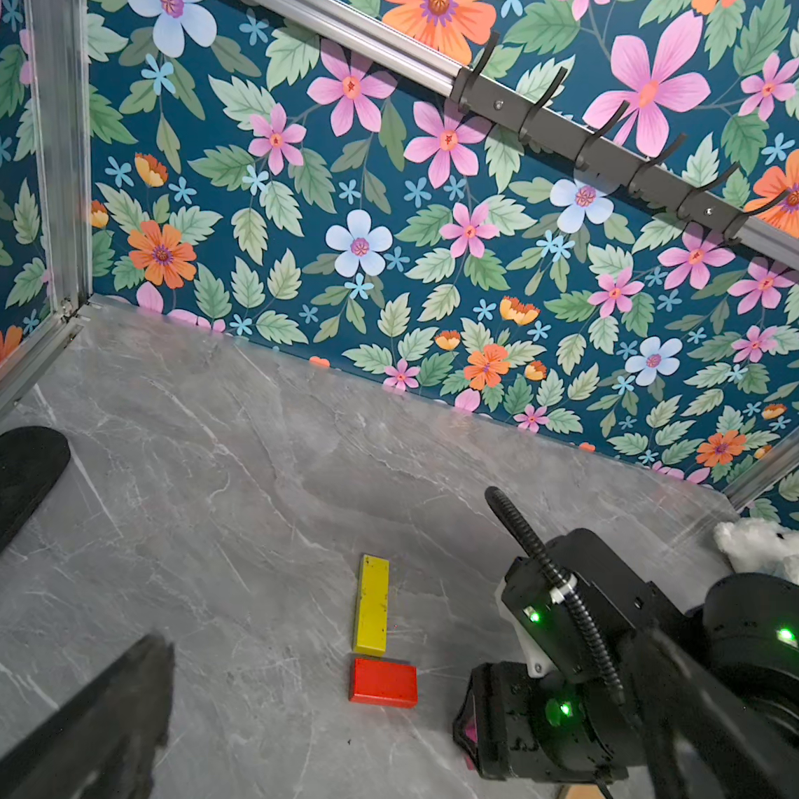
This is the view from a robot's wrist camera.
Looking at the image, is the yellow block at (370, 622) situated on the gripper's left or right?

Left

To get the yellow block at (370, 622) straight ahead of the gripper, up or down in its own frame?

Down

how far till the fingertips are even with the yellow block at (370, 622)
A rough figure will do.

0.25 meters

